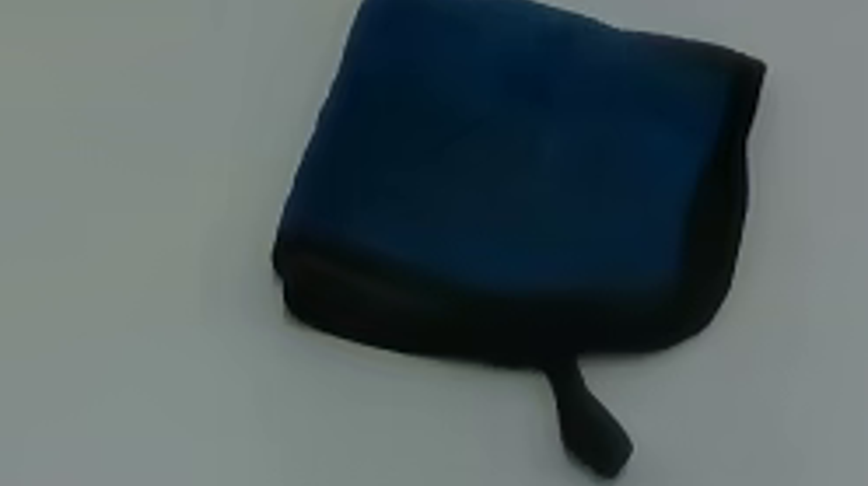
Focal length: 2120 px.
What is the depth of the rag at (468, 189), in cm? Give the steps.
Physical size ≈ 11.7 cm
Endpoints: (314, 132), (730, 288)
Size in pixels = sqrt((730 - 314)^2 + (288 - 132)^2) = 444 px
Depth = focal length * physical size / size in pixels = 2120 * 11.7 / 444 = 55.9 cm
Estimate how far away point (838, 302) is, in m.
0.567
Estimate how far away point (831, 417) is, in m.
0.548
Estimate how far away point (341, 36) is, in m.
0.615
